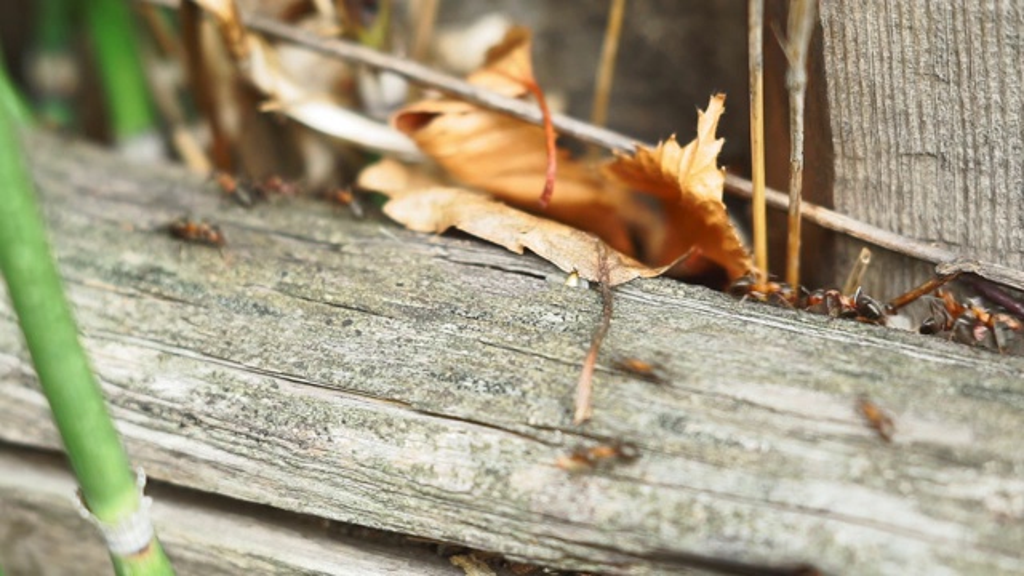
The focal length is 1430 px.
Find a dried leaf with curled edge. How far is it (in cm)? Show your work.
Location: (496, 224)
Edges: (359, 176), (653, 276)
Size in the image = sqrt((653 - 359)**2 + (276 - 176)**2) = 311 px
Physical size ~ 3.3 cm
Distance from the camera = focal length * physical size / size in the image = 1430 * 3.3 / 311 = 15.2 cm
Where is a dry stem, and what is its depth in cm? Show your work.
Location: (594, 343)
Edges: (581, 423), (604, 245)
Size in the image = sqrt((604 - 581)**2 + (423 - 245)**2) = 179 px
Physical size ~ 1.6 cm
Distance from the camera = focal length * physical size / size in the image = 1430 * 1.6 / 179 = 12.8 cm
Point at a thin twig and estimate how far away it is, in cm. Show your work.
Location: (885, 239)
Edges: (725, 181), (1023, 284)
Size in the image = sqrt((1023 - 725)**2 + (284 - 181)**2) = 315 px
Physical size ~ 3.2 cm
Distance from the camera = focal length * physical size / size in the image = 1430 * 3.2 / 315 = 14.5 cm
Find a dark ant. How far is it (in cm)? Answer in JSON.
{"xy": [599, 456], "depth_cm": 12.5}
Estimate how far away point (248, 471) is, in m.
0.135
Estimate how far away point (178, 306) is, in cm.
14.7
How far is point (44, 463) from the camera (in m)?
0.149
